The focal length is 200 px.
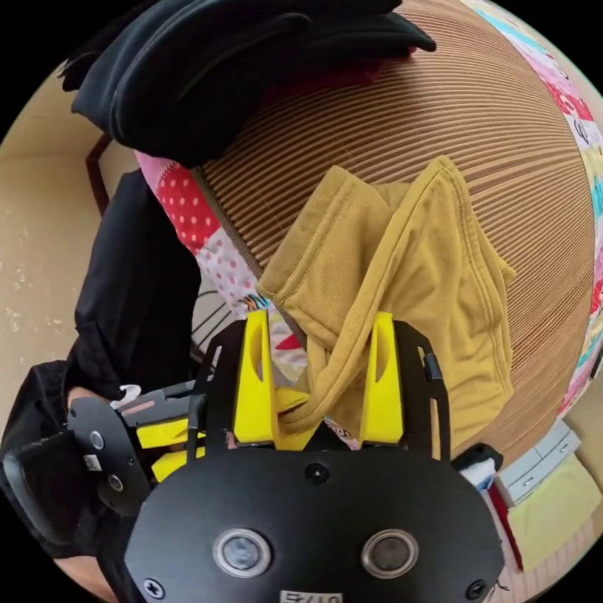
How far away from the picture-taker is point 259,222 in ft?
0.64

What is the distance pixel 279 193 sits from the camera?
184mm

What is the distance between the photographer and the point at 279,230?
0.19 m

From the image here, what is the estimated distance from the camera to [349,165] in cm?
17.2
